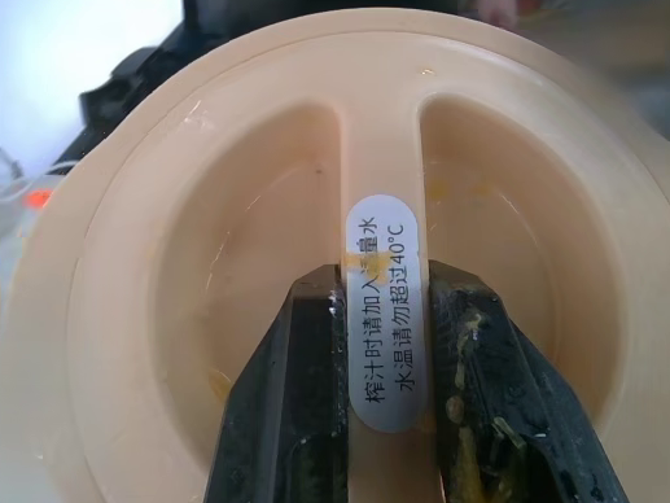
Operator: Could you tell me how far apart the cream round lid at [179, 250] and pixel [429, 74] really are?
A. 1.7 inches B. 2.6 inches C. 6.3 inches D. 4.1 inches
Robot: B. 2.6 inches
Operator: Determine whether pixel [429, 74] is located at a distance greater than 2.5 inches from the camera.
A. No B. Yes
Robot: B. Yes
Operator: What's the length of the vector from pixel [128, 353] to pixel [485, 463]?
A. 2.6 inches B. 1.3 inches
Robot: A. 2.6 inches
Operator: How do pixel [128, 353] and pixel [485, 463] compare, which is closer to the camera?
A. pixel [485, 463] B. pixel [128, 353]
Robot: A. pixel [485, 463]
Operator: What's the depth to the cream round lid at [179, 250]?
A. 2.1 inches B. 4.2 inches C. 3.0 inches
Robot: B. 4.2 inches
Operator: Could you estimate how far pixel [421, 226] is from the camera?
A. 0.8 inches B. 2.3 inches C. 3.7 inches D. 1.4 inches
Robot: C. 3.7 inches
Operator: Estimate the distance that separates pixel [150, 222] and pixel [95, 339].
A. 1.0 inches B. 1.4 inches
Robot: A. 1.0 inches
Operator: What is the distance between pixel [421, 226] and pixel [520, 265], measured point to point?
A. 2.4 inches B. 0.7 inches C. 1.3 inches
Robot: C. 1.3 inches
